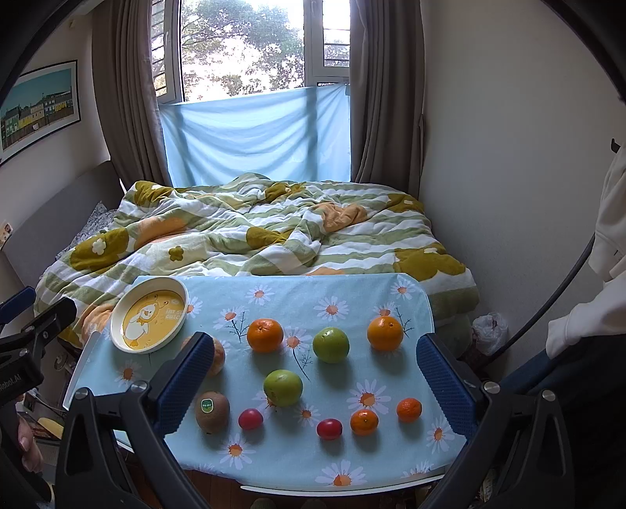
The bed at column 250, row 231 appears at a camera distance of 887 mm.
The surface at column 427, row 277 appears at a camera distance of 616 mm.
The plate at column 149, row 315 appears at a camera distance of 412 mm.
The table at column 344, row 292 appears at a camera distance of 471 mm.
